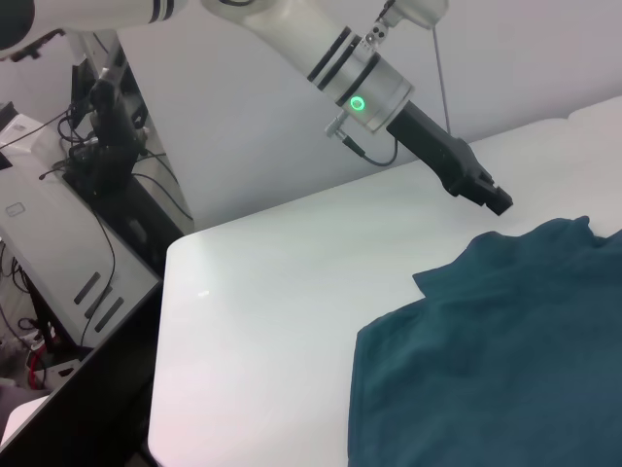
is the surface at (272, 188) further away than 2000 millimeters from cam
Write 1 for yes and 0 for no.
0
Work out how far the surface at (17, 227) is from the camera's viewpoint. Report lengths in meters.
I'd estimate 1.729 meters.
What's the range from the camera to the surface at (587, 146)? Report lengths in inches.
29.7 inches from the camera.
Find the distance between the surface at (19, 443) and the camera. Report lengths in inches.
The camera is 22.8 inches from the surface at (19, 443).
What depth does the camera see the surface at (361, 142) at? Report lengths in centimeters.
About 84.5 centimeters from the camera.
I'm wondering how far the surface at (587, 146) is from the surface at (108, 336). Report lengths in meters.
0.632 meters
